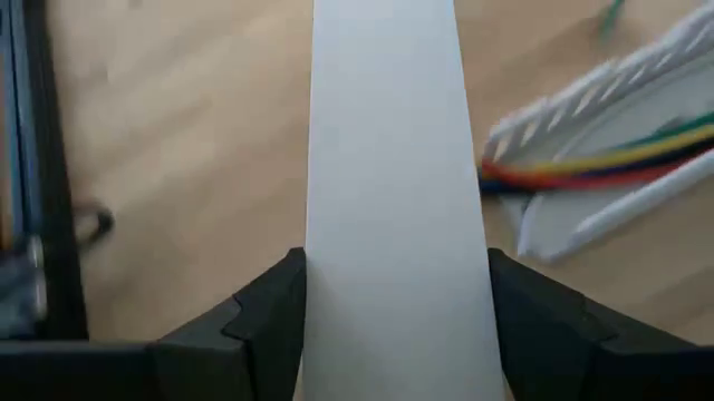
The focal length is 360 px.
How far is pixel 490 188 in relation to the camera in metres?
0.19

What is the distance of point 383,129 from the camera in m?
0.11

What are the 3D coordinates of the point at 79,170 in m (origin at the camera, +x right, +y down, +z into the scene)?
(-0.210, -0.024, 0.268)

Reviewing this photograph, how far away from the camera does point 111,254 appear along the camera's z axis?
234 millimetres

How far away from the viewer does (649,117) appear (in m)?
0.18

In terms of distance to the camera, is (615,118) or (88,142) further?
(88,142)

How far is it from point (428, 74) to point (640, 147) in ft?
0.42

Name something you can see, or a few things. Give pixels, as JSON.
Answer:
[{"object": "cables", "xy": [590, 167]}]

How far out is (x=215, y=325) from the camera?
6.2 centimetres

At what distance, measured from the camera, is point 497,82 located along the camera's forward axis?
208 millimetres

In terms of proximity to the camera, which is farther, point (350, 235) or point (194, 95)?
point (194, 95)

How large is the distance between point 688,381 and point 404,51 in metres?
0.11

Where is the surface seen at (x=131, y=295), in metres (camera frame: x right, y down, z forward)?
(-0.140, 0.057, 0.219)

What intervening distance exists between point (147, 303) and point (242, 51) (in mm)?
187

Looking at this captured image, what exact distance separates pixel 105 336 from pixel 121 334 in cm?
1.1

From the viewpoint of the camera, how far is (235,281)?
0.20 metres

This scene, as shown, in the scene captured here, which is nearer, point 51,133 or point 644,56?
point 644,56

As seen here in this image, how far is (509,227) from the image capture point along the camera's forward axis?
0.587 feet
